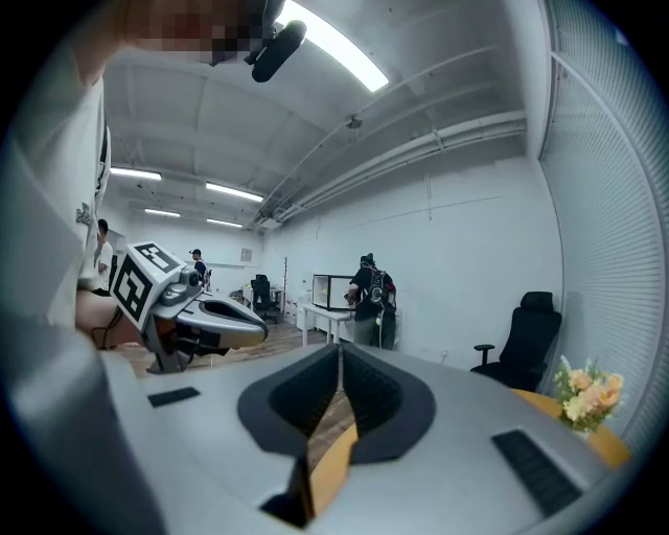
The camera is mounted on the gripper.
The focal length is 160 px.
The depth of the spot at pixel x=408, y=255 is 203.6 cm.
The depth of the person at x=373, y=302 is 150.9 cm.
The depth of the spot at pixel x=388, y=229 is 229.3 cm.
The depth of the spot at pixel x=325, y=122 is 206.5 cm.
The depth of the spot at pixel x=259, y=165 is 295.1 cm.
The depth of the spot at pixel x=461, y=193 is 154.0 cm.
